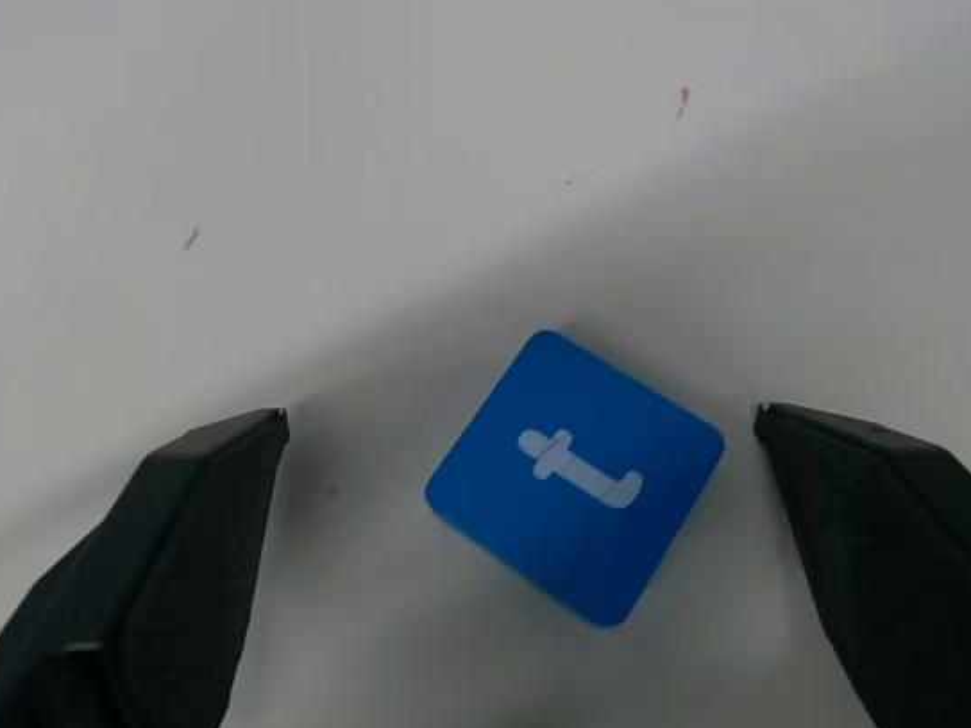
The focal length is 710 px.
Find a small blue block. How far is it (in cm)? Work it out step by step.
Position in the image: (574, 476)
Opposite edges: (473, 417), (673, 537)
Apparent size = sqrt((673 - 473)**2 + (537 - 417)**2) = 233 px
Actual size ~ 3.2 cm
Depth = focal length * actual size / apparent size = 710 * 3.2 / 233 = 9.8 cm
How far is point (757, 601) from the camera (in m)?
0.102
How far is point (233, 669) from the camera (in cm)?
7.7
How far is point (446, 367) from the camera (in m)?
0.118
